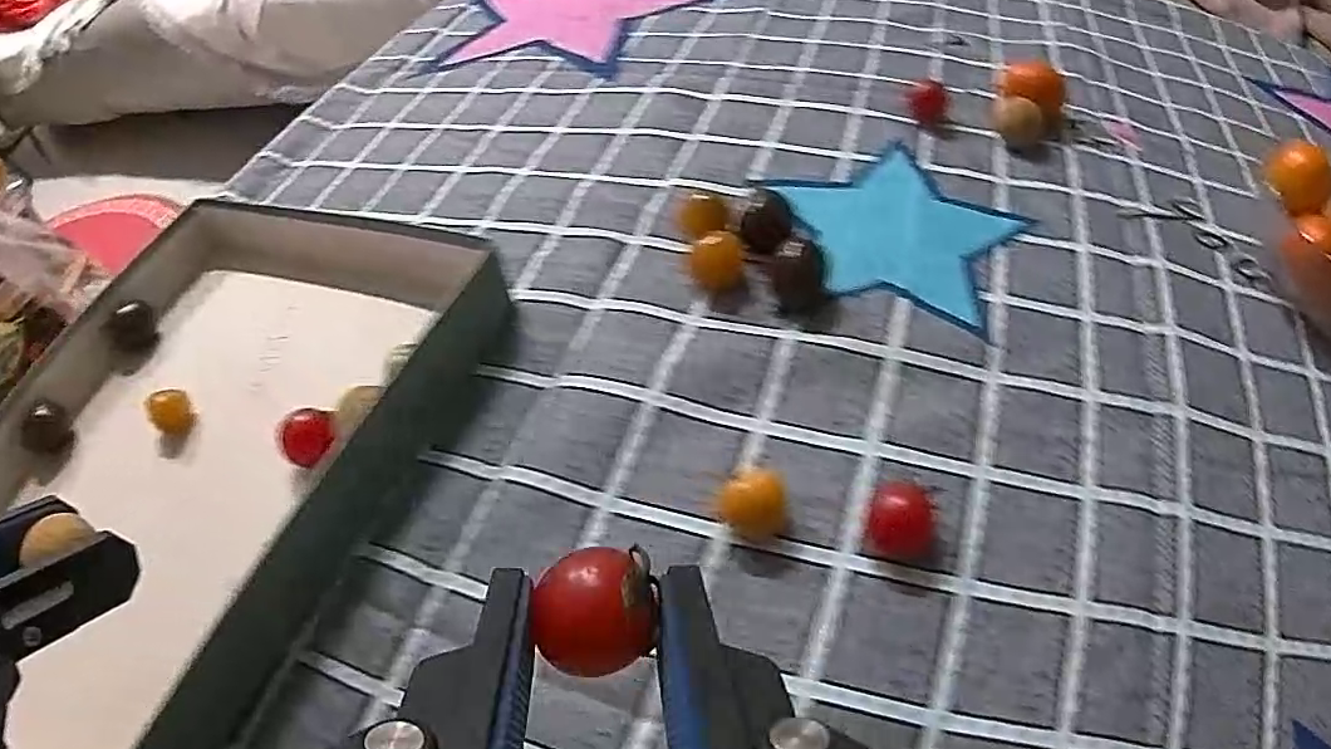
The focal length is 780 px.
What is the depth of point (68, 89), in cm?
175.4
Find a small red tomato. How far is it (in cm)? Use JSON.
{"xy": [592, 621], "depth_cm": 10.5}
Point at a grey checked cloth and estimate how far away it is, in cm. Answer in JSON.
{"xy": [1226, 548], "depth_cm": 19.0}
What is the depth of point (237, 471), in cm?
28.5
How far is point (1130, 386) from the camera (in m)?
0.237
